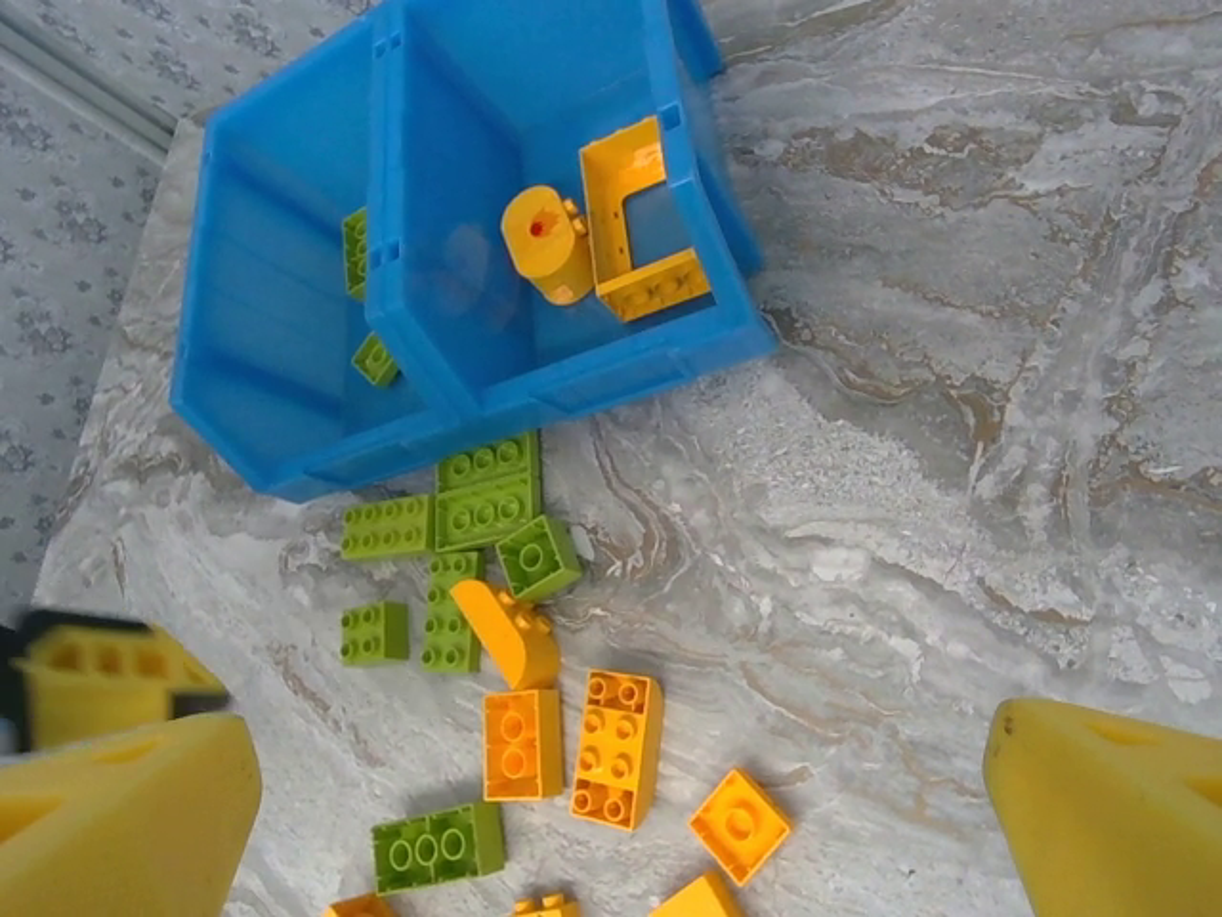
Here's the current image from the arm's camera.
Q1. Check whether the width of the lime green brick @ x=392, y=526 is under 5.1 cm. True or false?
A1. true

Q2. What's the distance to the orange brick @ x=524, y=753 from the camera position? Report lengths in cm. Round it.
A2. It's roughly 34 cm from the lens.

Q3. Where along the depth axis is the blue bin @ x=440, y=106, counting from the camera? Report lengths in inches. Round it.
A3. Maybe 16 in.

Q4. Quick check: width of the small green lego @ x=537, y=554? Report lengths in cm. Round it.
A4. 4 cm or so.

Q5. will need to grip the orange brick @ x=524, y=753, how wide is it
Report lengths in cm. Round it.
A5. Looks like 4 cm.

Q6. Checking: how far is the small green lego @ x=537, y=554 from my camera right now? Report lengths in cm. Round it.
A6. Its depth is about 38 cm.

